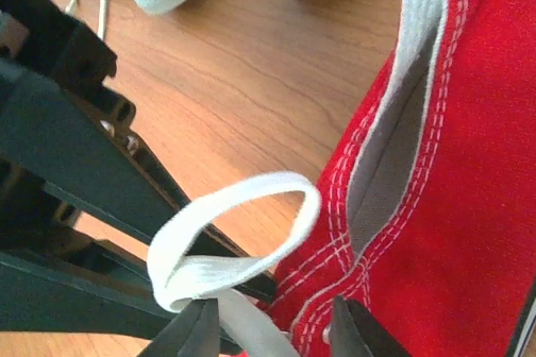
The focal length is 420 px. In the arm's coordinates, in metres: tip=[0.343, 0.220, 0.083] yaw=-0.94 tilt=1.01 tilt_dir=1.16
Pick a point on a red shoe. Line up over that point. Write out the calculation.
Red shoe: pixel (464, 182)
Spot straight below the gripper: (325, 323)
Offset right in the image ≈ 0.037 m
Offset up in the image ≈ 0.036 m
Image right, in the arm's axes = (cos(yaw), sin(yaw)) = (cos(-0.94), sin(-0.94)) = (0.590, -0.808)
Image up, in the arm's axes = (-sin(yaw), cos(yaw)) = (0.808, 0.590)
Move = offset right × image right + offset up × image up = 0.037 × (0.590, -0.808) + 0.036 × (0.808, 0.590) = (0.051, -0.009) m
New position = tip + move = (0.343, 0.220) + (0.051, -0.009) = (0.394, 0.211) m
Length of the move = √(0.051² + (-0.009)²) = 0.052 m
Lined up before moving (within 0.02 m)? 0.052 ≥ 0.02, so no
